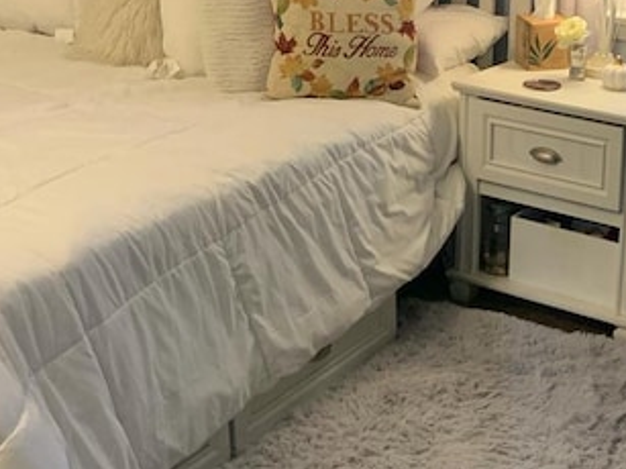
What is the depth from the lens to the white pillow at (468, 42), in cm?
375.8
